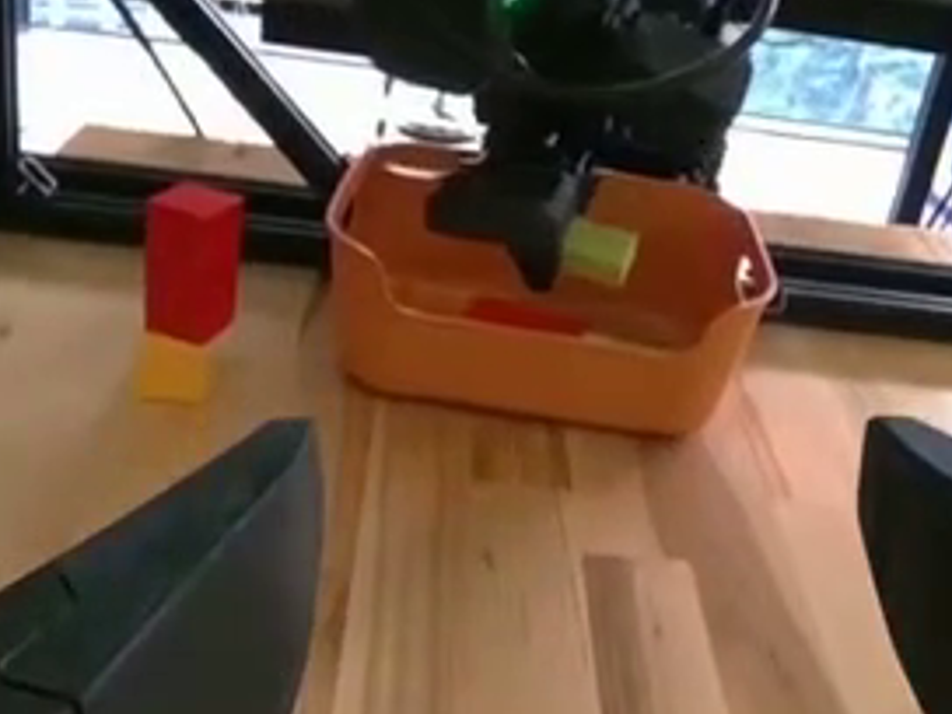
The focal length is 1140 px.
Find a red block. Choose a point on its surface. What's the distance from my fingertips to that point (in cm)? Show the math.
Where the fingertips would meet: pixel (610, 463), depth ≈ 10.9 cm
Red block: pixel (190, 246), depth ≈ 47.4 cm
Ahead = object depth - fingertip depth = 47.4 - 10.9 = 36.5 cm
Right of the fingertips ≈ -13.9 cm
Down from the fingertips ≈ -2.8 cm
Total distance = √(ahead² + right² + down²) = √(36.5² + (-13.9)² + (-2.8)²) = 39.2 cm
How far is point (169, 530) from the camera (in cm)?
8.0
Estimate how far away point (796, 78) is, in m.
3.466
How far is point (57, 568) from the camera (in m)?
0.074
